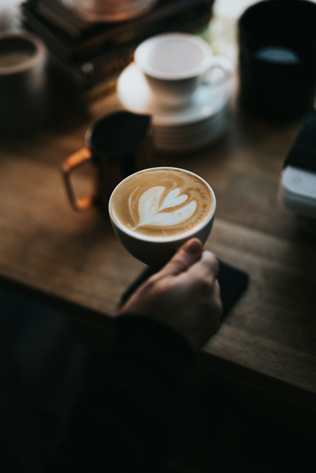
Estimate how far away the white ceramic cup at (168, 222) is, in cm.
37.9
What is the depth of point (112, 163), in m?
0.556
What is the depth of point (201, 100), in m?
0.704
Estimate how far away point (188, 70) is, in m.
0.710
